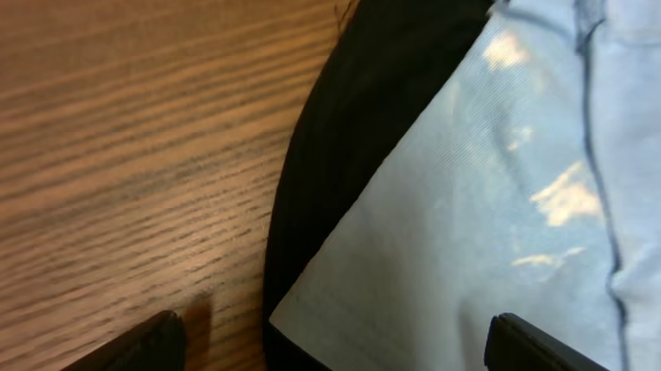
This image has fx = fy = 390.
How deep is the light-blue T-shirt at pixel 529,219 relative to the fingertips, in the gripper's pointing direction?
A: 2.1 cm B: 3.8 cm
B: 3.8 cm
The black T-shirt at pixel 351,123: still ahead of the fingertips after they advance 9 cm in the direction they face?
A: No B: Yes
A: No
I'm aiming for the light-blue T-shirt at pixel 529,219: left or right from here?
A: left B: right
B: right
I'm trying to aim at the black T-shirt at pixel 351,123 — tell me the sideways and up/down shift.
A: right 0.5 cm / up 3.9 cm B: right 0.5 cm / down 3.9 cm
A: right 0.5 cm / up 3.9 cm
